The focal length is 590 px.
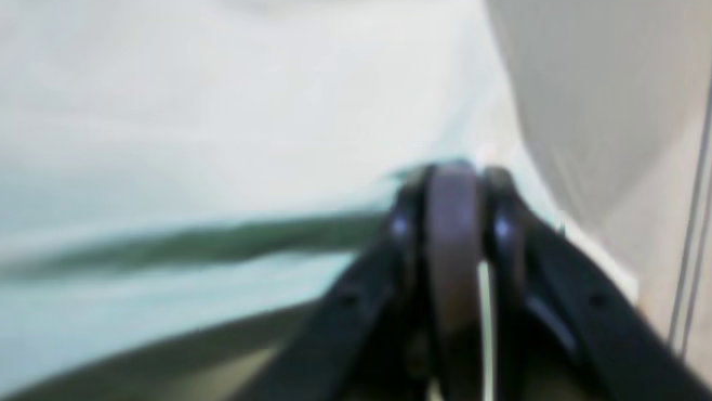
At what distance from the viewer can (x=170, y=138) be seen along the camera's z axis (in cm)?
23.6

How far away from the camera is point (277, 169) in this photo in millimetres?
232

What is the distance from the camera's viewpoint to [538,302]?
83mm

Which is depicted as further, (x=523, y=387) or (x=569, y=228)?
(x=569, y=228)

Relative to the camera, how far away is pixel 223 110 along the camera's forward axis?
0.788 ft

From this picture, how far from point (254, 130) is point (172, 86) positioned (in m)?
0.034

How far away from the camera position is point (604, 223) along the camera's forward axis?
227 mm

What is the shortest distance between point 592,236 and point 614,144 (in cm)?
4.3

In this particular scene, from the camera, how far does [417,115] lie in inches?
9.49

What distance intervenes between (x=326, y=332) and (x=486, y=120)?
178 millimetres

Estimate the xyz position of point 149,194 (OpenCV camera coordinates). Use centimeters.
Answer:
(-7.0, -0.1, 22.8)

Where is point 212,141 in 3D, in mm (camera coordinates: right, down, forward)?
(-50, -21, 236)

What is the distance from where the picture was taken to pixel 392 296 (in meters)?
0.088

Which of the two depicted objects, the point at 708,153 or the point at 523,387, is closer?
the point at 523,387

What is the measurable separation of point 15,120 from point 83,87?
2.5 centimetres

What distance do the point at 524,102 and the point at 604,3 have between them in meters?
0.067

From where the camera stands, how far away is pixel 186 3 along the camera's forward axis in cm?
25.5

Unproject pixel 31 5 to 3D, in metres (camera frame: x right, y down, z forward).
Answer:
(-0.115, -0.070, 0.252)

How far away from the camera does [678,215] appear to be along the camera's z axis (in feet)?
0.754
